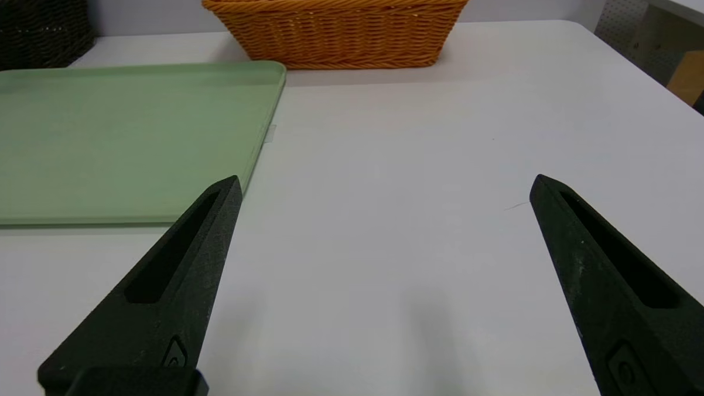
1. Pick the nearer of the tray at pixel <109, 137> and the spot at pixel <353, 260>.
The spot at pixel <353, 260>
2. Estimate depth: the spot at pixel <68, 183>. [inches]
About 12.1 inches
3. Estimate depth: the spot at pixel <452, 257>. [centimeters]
About 23.4 centimeters
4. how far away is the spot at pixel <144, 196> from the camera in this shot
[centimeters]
About 29.0 centimeters
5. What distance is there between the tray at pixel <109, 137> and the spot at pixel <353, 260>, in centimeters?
About 27.7 centimeters
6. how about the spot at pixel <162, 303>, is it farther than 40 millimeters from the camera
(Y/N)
Y
